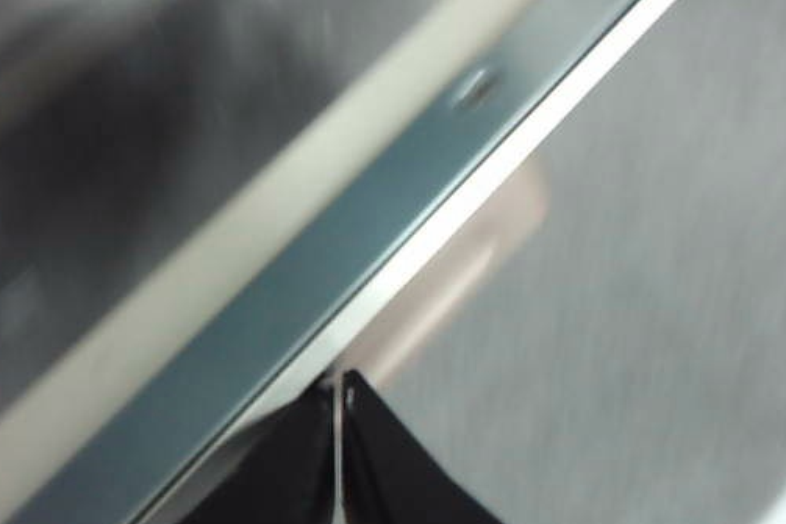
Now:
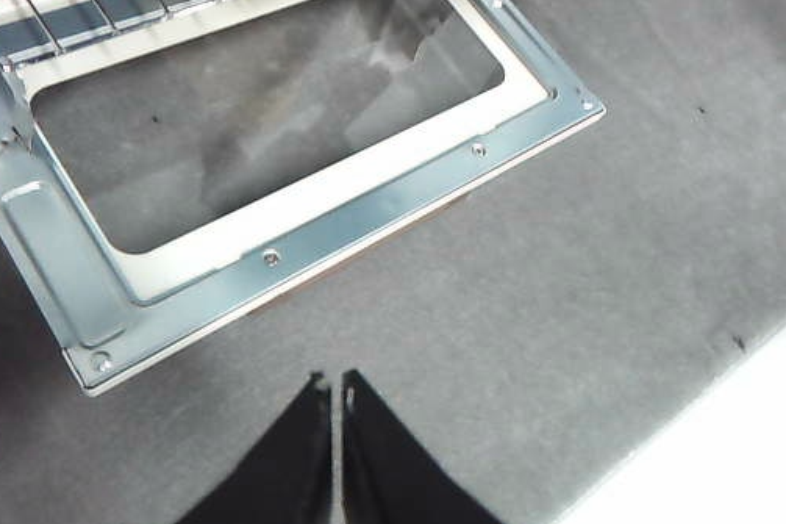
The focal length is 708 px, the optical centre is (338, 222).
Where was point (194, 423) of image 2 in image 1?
out of view
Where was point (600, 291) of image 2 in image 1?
[678, 365]
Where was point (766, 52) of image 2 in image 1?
out of view
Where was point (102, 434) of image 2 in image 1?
out of view
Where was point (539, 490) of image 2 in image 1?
out of view
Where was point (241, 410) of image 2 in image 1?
out of view
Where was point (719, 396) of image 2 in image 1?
out of view
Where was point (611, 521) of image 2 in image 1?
out of view
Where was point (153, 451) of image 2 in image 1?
out of view
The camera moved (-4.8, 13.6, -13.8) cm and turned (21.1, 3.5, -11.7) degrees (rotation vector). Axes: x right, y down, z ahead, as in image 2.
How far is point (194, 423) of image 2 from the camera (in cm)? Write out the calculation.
Same point in image 1: out of view, so can't triangulate
Depth by eye ≈ 29.3 cm
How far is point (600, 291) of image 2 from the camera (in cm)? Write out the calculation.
Same point in image 1: (678, 365)
Lens distortion: small
Without the rotation = (678, 365) rotated by (-21.1, -3.5, 11.7) degrees = (611, 740)
Disparity in y = 740 - 291 = 449 px
Pixels from centre = 740 - 222 = 518 px
Depth = (focal length × move down - pixels from centre × move ahead) / disparity = (708 × 13.6 - 518 × (-13.8)) / 449 = (9628.8 - (-7148.4)) / 449 = 16777.2 / 449 = 37.4 cm
